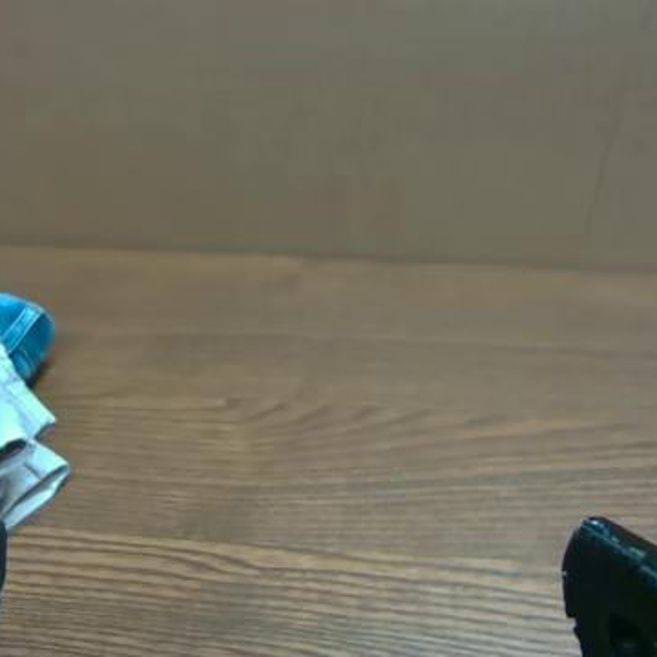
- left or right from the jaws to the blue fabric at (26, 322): left
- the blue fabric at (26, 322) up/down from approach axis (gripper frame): 10.0 cm down
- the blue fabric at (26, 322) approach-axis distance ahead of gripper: 29.3 cm
